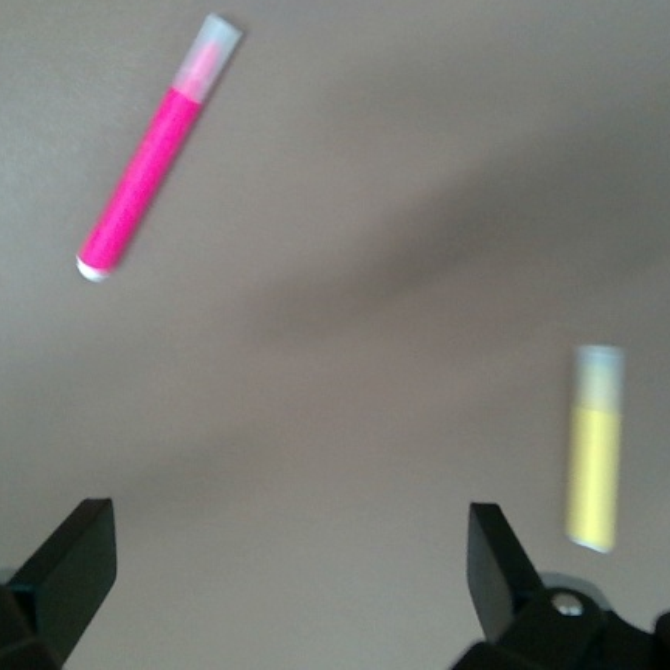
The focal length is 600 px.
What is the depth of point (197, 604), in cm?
35.0
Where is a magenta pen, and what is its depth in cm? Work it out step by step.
Pixel: (107, 242)
Edges: (87, 278), (227, 22)
Size in the image = √((227 - 87)² + (278 - 22)²) = 292 px
Actual size ≈ 13.2 cm
Distance from the camera = focal length · actual size / size in the image = 600 · 13.2 / 292 = 27.1 cm
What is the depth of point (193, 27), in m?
0.255
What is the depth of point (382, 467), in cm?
33.0
